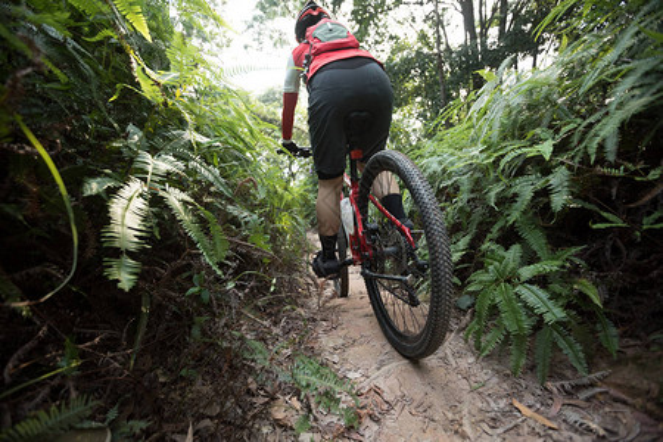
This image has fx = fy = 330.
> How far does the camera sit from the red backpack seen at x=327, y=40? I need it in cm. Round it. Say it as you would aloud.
One hundred forty centimetres
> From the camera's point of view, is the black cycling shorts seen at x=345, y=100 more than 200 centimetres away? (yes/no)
No
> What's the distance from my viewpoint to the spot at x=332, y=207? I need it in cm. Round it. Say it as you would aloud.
One hundred fifty-two centimetres
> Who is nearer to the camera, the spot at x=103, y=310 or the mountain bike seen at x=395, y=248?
The spot at x=103, y=310
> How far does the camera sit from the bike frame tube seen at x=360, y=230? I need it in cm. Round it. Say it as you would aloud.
One hundred forty-nine centimetres
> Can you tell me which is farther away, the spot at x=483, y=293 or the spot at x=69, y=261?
The spot at x=483, y=293
